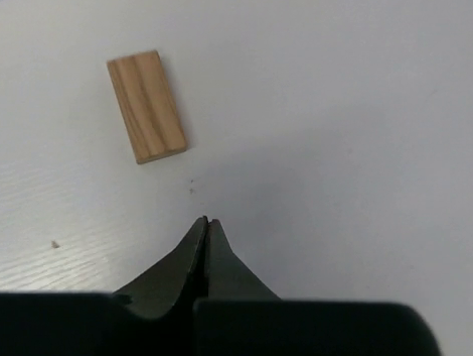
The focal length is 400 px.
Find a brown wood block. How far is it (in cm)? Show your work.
Pixel: (145, 98)
Endpoints: (132, 56), (163, 156)
Span in the image = √((163 - 132)² + (156 - 56)²) = 105 px
True span ≈ 6.0 cm
Depth = focal length · true span / span in the image = 400 · 6.0 / 105 = 22.9 cm
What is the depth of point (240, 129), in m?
0.241
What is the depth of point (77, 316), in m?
0.034
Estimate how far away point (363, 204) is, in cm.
24.7
